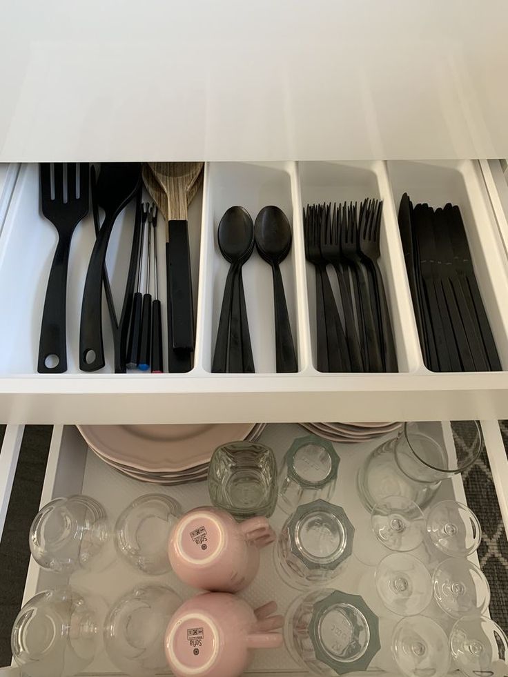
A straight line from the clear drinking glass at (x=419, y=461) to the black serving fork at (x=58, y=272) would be 19.4 inches long.
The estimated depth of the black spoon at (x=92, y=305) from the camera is 36.9 inches.
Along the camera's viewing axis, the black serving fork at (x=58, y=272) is 37.6 inches out.
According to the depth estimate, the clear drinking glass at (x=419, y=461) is 38.1 inches from the camera.
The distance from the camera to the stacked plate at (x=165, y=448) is 39.7 inches.
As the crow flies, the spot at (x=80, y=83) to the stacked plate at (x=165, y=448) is 17.7 inches.
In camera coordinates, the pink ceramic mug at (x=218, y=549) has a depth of 32.3 inches.
